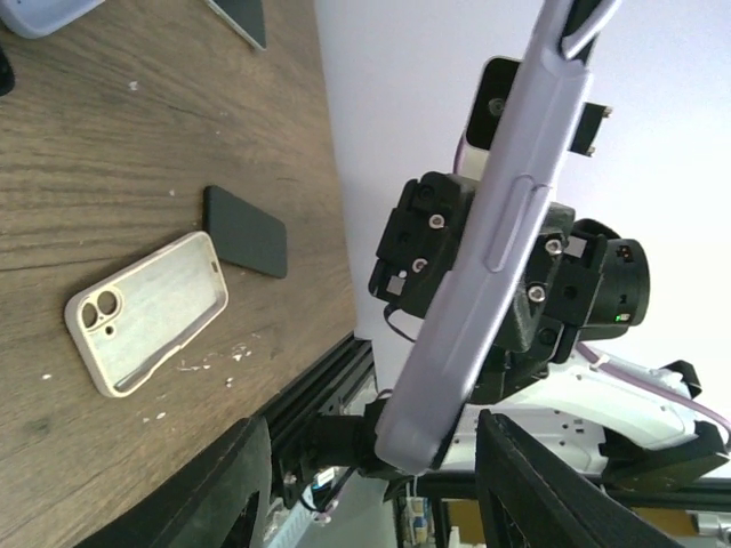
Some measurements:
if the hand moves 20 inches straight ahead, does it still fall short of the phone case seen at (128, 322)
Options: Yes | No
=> No
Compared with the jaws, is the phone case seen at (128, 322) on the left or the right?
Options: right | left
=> left
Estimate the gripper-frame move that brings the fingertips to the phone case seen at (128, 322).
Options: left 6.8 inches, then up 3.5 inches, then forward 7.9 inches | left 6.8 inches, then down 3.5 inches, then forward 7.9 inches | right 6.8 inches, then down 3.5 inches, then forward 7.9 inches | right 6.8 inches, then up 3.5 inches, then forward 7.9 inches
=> left 6.8 inches, then down 3.5 inches, then forward 7.9 inches
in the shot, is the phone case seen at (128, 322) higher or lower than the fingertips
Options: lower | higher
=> higher
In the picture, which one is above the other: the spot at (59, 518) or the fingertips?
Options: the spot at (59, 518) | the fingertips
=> the fingertips
